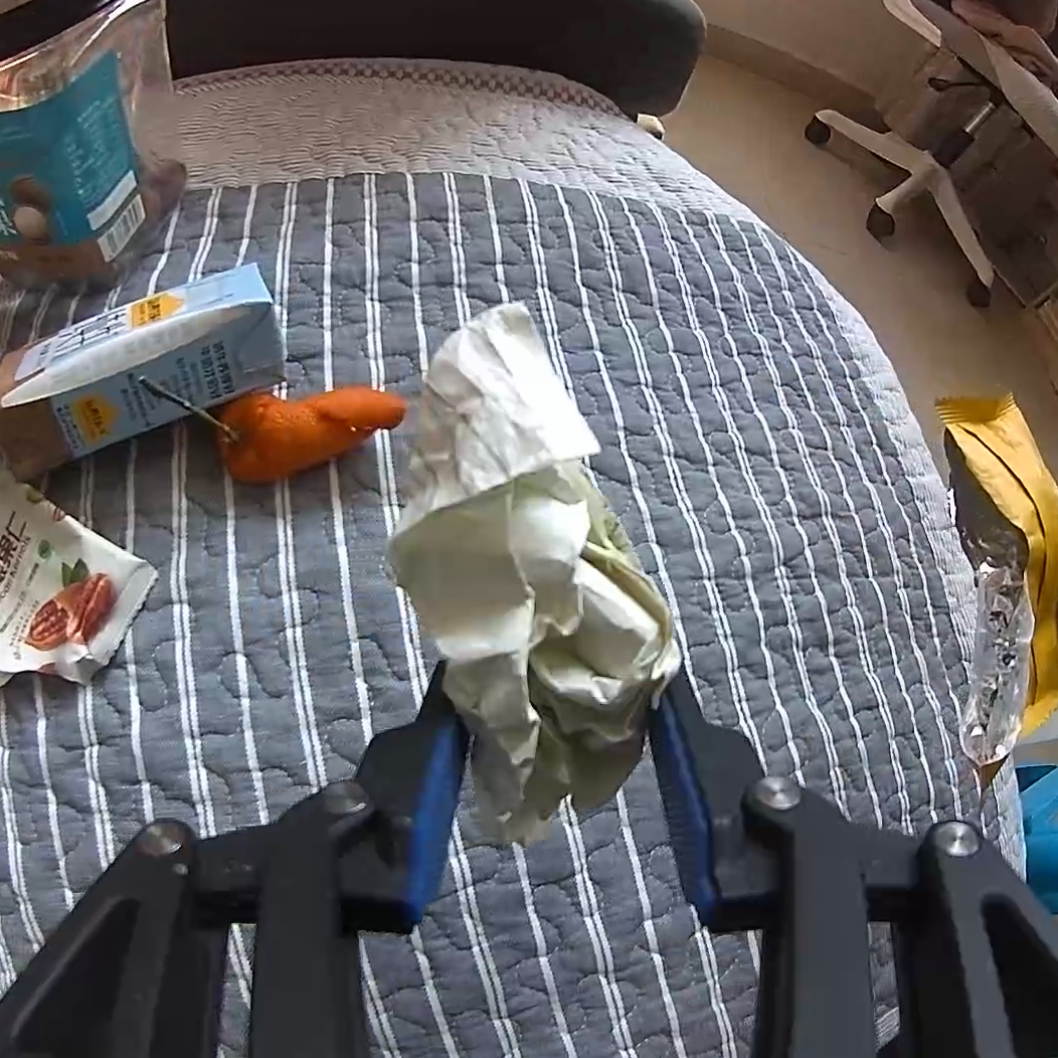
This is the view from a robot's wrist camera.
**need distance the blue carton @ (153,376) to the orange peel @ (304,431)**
around 6.1 cm

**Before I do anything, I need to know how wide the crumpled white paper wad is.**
around 4.1 cm

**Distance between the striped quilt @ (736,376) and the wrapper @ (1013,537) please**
around 18.9 cm

